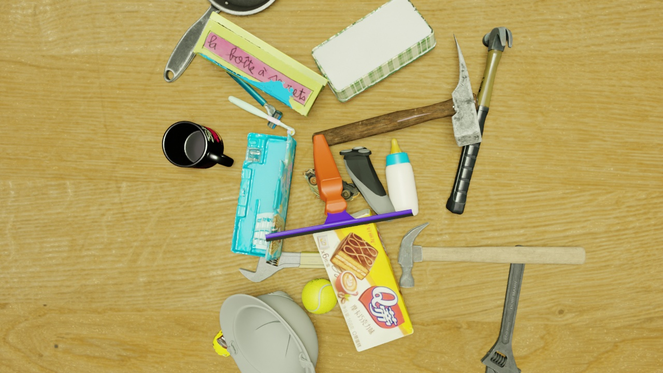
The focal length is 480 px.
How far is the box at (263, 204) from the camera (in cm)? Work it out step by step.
Edge pixels: (273, 134), (256, 256)
True size ≈ 21.9 cm
Apparent size = √((273 − 256)² + (256 − 134)²) = 123 px
Distance from the camera = focal length × true size / apparent size = 480 × 21.9 / 123 = 85.5 cm
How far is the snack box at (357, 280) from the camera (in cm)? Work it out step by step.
Edge pixels: (343, 228), (386, 343)
True size ≈ 22.1 cm
Apparent size = √((386 − 343)² + (343 − 228)²) = 123 px
Distance from the camera = focal length × true size / apparent size = 480 × 22.1 / 123 = 86.2 cm
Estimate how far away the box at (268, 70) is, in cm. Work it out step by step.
Edge pixels: (202, 30), (317, 96)
True size ≈ 23.4 cm
Apparent size = √((317 − 202)² + (96 − 30)²) = 133 px
Distance from the camera = focal length × true size / apparent size = 480 × 23.4 / 133 = 84.5 cm
